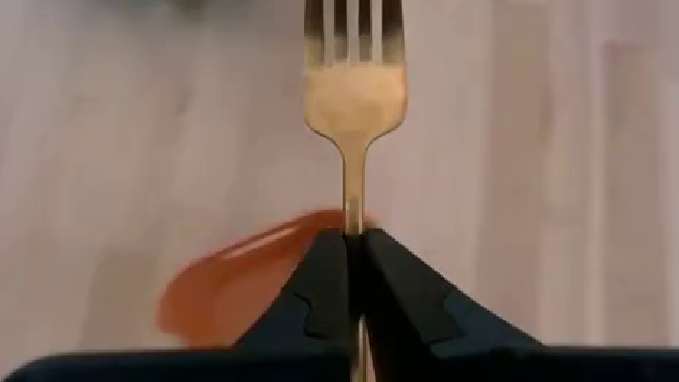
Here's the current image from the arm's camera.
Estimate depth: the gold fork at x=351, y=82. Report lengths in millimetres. 101 millimetres
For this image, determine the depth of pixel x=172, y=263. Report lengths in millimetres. 345 millimetres
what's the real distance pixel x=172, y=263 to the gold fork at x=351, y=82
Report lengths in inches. 11.3 inches
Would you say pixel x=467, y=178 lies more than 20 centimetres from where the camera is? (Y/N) Y
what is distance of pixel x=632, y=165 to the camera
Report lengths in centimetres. 38.3 centimetres
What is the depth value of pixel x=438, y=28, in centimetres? 39.5 centimetres
